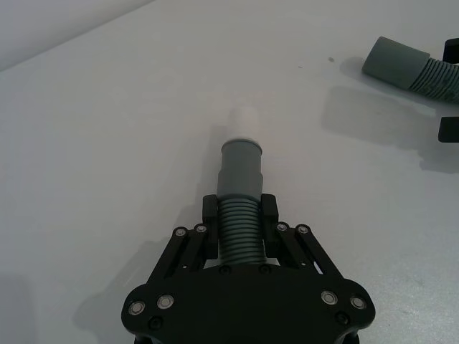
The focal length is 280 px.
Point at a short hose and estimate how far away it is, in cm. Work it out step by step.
Pixel: (241, 168)
Endpoints: (218, 202), (259, 200)
Size in the image = √((259 − 218)² + (202 − 200)²) = 41 px
True size ≈ 2.1 cm
Distance = focal length × true size ÷ size in the image = 280 × 2.1 ÷ 41 = 14.3 cm
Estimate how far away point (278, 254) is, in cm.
13.3
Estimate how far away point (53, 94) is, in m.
0.178
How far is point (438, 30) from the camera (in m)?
0.282
